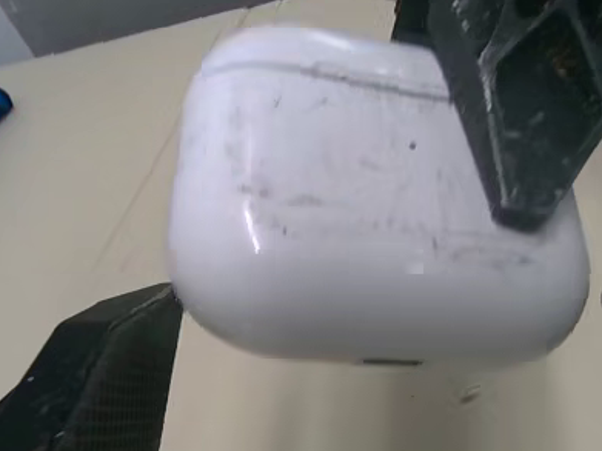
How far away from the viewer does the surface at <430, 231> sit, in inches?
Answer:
approximately 3.1 in
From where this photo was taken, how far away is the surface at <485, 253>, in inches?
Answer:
approximately 3.1 in
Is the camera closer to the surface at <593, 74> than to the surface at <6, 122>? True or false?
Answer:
true
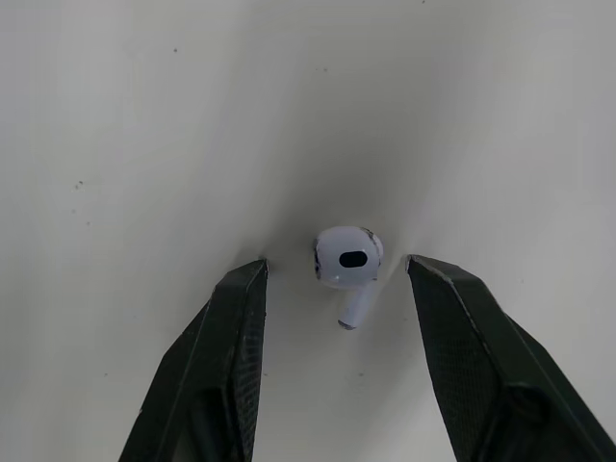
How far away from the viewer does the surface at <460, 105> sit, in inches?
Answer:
approximately 3.6 in
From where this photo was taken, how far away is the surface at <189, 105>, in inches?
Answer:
approximately 3.4 in
